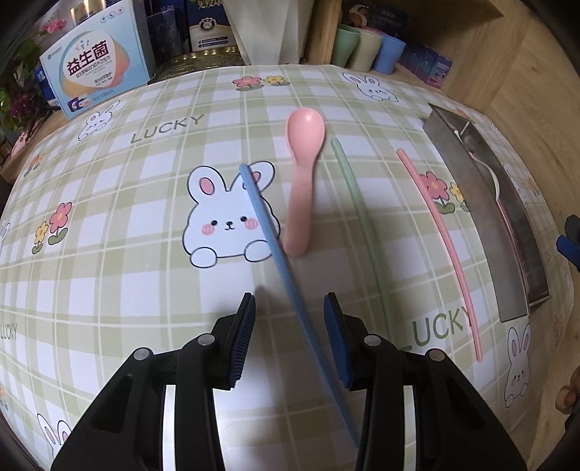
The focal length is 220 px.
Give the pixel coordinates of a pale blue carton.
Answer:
[94, 58]

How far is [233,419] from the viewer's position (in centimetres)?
10.0

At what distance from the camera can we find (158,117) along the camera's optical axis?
0.216m

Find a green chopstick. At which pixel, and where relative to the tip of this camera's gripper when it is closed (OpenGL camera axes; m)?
(364, 218), offset (0.059, 0.052, -0.036)

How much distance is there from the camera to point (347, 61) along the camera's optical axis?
1.212ft

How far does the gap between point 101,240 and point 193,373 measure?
159 mm

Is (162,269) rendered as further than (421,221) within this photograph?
No

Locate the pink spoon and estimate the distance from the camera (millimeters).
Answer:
[303, 174], 161 millimeters

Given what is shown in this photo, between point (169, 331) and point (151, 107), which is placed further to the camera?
point (151, 107)

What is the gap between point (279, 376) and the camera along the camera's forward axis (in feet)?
0.379

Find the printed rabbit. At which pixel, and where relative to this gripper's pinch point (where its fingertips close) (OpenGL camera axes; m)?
[225, 221], offset (-0.046, 0.049, -0.027)

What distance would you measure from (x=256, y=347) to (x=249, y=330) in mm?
28

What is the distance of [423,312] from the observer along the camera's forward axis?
0.450 ft

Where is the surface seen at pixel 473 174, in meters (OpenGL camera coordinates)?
(0.199, 0.072, -0.170)

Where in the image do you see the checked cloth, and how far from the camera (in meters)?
[109, 290], 0.125 meters

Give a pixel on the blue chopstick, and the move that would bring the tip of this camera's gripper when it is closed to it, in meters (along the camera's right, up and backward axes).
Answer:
(276, 254), offset (-0.008, 0.026, -0.017)

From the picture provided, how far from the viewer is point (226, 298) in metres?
0.134

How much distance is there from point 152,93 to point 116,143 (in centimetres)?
12.8

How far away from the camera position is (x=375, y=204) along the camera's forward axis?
17.5 centimetres

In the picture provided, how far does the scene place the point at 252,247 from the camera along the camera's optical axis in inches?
5.93

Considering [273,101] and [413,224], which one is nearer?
[413,224]

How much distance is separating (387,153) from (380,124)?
5.7 cm

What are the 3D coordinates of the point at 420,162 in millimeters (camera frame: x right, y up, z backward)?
(150, 89, -210)
